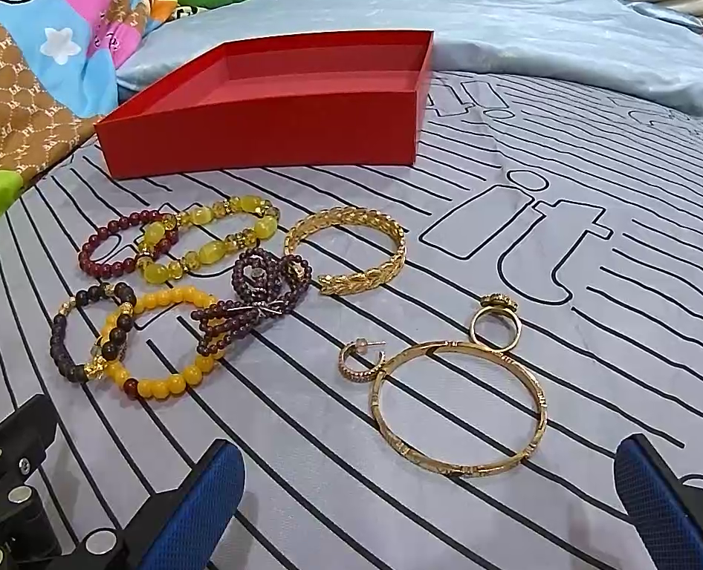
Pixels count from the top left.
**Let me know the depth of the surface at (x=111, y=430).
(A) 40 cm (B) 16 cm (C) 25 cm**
B

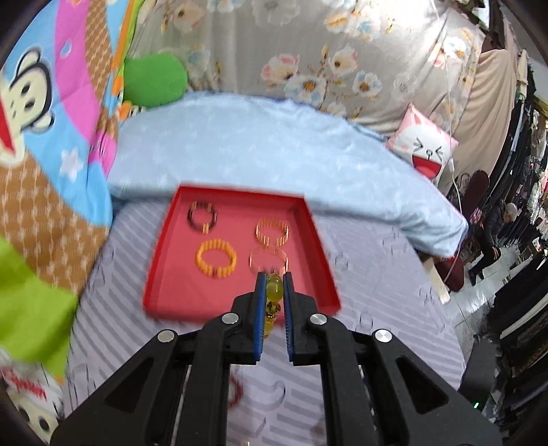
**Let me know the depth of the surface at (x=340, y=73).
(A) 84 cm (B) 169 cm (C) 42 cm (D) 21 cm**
A

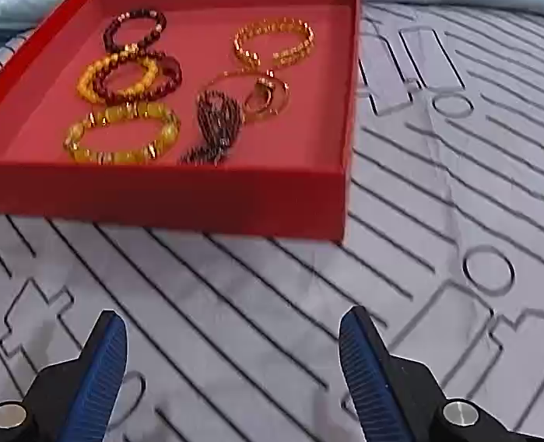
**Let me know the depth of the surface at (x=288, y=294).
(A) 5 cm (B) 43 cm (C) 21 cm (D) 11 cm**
C

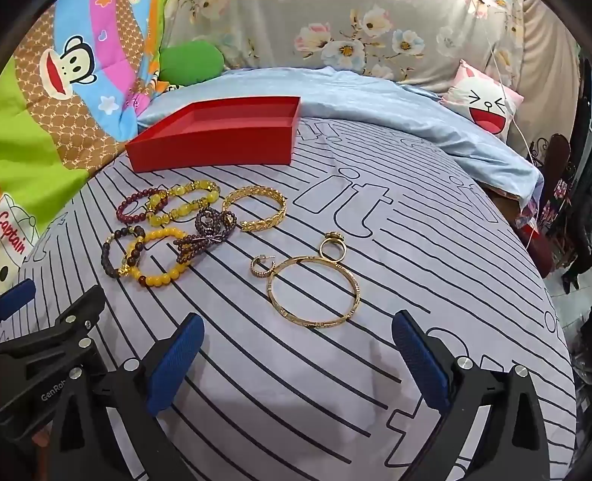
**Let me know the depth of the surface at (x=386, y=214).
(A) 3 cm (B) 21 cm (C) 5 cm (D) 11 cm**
B

